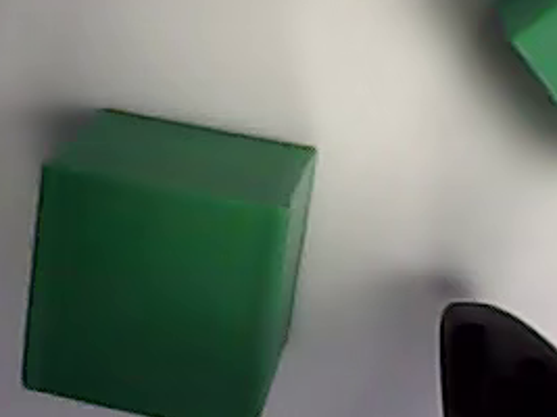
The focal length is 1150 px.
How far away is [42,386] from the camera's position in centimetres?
9.5

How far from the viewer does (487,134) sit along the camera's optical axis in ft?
0.332

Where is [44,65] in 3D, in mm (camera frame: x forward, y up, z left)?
(105, 13, 22)

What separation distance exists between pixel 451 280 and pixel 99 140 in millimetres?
35

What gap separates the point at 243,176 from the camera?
9.5cm

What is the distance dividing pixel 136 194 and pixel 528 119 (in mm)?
35

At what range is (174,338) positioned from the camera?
0.093 m

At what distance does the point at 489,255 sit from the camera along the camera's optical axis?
105mm

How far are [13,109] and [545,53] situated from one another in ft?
0.166

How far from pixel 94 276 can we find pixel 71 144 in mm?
12

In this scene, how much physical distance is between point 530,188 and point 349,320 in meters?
0.021

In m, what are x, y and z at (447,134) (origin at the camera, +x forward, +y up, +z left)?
(0.102, 0.007, -0.015)

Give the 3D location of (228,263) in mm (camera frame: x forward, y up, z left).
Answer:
(91, -4, 4)

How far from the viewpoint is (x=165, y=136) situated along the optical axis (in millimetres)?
102

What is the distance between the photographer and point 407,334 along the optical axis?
108mm

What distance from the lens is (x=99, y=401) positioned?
3.73 inches

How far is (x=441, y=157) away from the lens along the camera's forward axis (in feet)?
0.336
